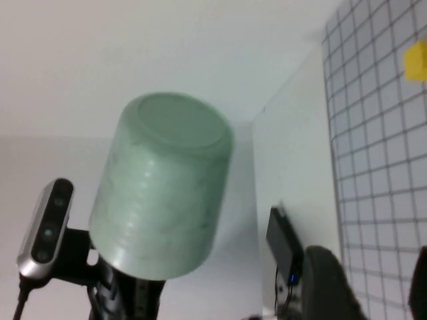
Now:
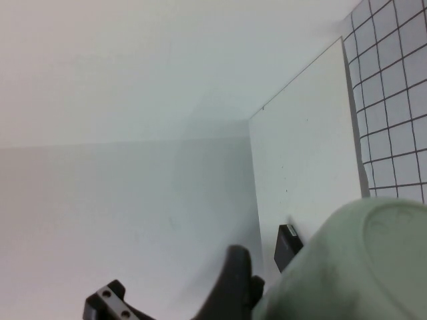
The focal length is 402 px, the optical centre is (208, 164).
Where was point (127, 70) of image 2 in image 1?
[148, 63]
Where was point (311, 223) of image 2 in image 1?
[295, 203]
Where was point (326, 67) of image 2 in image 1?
[310, 69]
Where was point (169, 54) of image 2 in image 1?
[182, 51]
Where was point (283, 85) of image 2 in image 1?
[279, 88]
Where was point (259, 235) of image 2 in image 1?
[257, 227]
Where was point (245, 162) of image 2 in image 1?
[248, 161]
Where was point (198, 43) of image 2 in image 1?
[205, 42]
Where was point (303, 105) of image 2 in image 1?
[293, 103]
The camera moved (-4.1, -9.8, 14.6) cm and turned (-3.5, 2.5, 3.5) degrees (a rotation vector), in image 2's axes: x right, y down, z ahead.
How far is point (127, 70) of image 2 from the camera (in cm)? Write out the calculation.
Same point in image 1: (148, 63)
Lens distortion: small
With the camera's turn undone = (148, 63) rotated by (3.5, -2.5, -3.5) degrees = (122, 40)
Parallax in y = 40 - 70 = -30 px
Pixels from centre = 40 - 164 = -124 px
Depth = (focal length * move down - pixels from centre * move ahead) / parallax = (402 * (-9.8) - (-124) * 14.6) / (-30) = (-3939.6 - (-1810.4)) / (-30) = -2129.2 / (-30) = 71.0 cm
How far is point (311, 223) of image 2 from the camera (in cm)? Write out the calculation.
Same point in image 1: (295, 203)
Lens distortion: small
With the camera's turn undone = (295, 203) rotated by (3.5, -2.5, -3.5) degrees = (278, 173)
Parallax in y = 173 - 223 = -50 px
Pixels from centre = 173 - 164 = 9 px
Depth = (focal length * move down - pixels from centre * move ahead) / parallax = (402 * (-9.8) - 9 * 14.6) / (-50) = (-3939.6 - 131.4) / (-50) = -4071 / (-50) = 81.4 cm
